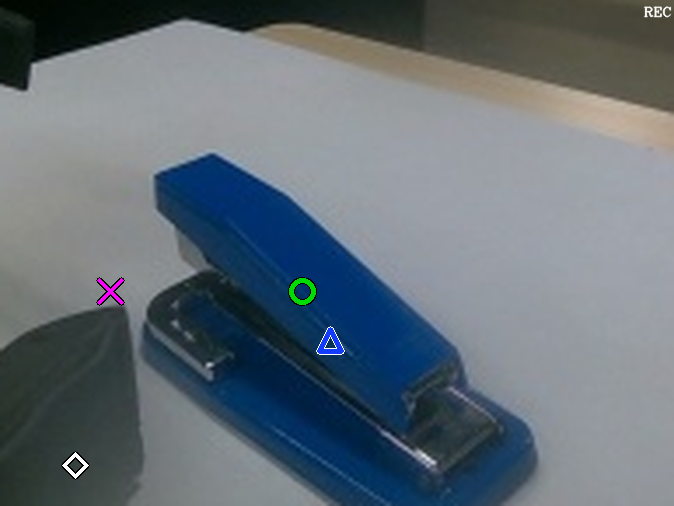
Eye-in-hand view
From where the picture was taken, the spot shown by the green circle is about 8in away.
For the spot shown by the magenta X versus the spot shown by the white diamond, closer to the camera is the spot shown by the white diamond.
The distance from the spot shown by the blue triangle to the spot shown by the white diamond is 5in.
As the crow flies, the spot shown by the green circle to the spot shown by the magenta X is 5in.
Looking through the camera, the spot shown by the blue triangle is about 8in away.
